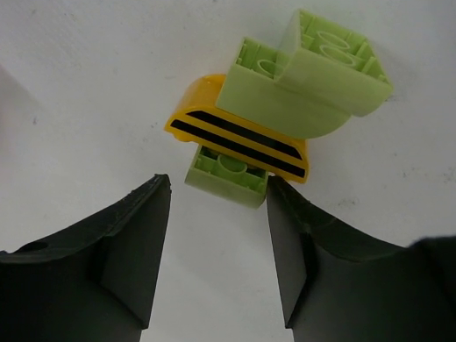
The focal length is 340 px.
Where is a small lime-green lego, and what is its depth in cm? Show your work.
Location: (217, 174)
Edges: (191, 164), (265, 192)
Apparent size = sqrt((265 - 191)^2 + (192 - 164)^2) = 79 px
Real size: about 3.1 cm
Depth = focal length * real size / apparent size = 340 * 3.1 / 79 = 13.3 cm
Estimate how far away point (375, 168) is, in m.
0.172
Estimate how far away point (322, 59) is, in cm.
10.1
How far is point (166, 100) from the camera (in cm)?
16.9
